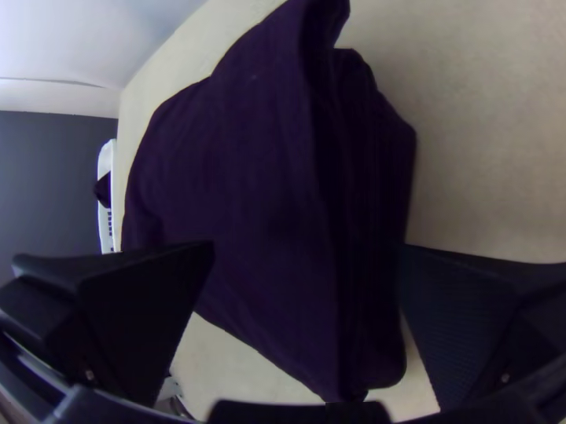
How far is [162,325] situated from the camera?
0.07 metres

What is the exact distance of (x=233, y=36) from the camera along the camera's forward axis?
231 mm

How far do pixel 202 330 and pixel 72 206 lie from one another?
148.5cm

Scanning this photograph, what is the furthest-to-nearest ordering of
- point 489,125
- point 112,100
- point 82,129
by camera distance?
point 82,129, point 112,100, point 489,125

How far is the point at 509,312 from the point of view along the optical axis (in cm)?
3.9

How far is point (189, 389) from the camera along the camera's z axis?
41.4 cm

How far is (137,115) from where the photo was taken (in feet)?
1.50

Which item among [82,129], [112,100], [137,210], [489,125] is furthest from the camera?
[82,129]

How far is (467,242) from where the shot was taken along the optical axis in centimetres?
11.5

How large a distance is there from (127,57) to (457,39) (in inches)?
33.23

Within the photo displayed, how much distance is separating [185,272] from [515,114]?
15.9 centimetres

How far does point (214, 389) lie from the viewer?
0.33 m

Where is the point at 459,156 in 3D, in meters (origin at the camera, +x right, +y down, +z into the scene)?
(0.089, -0.026, 0.114)

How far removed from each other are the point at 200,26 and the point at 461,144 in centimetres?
33.4

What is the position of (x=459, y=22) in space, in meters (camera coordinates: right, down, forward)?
(0.097, -0.102, 0.097)

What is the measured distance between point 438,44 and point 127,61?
0.86m

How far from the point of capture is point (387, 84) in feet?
0.45

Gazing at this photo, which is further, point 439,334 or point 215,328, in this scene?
point 215,328

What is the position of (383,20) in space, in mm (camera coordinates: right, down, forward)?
(62, -119, 129)

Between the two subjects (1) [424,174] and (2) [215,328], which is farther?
(2) [215,328]

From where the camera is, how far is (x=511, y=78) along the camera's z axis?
86 millimetres

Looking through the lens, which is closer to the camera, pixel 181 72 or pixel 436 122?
pixel 436 122

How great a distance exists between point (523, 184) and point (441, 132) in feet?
0.17
